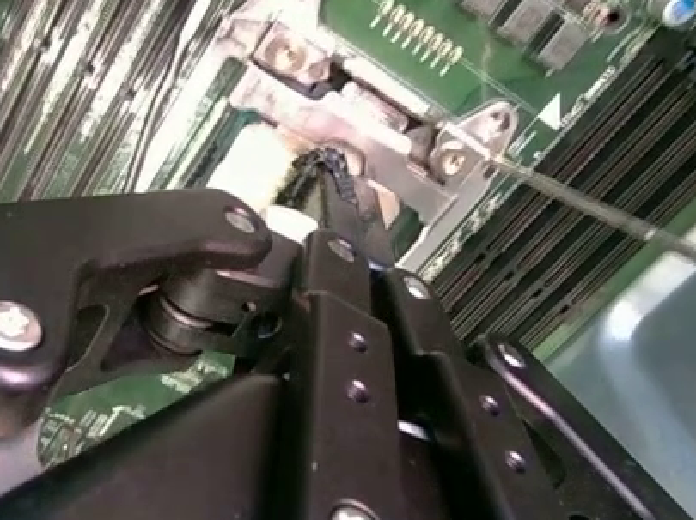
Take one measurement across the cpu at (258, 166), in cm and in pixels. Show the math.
Actual size ≈ 1.5 cm
Endpoints: (228, 150), (284, 181)
Size in pixels = √((284 − 228)² + (181 − 150)²) = 64 px
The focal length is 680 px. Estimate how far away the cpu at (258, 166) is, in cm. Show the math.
Depth = focal length × actual size ÷ size in pixels = 680 × 1.5 ÷ 64 = 15.9 cm
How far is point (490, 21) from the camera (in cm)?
14.4
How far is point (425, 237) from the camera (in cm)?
17.4
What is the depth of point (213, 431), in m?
0.08
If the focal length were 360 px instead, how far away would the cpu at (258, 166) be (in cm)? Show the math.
Depth = focal length × actual size ÷ size in pixels = 360 × 1.5 ÷ 64 = 8.4 cm
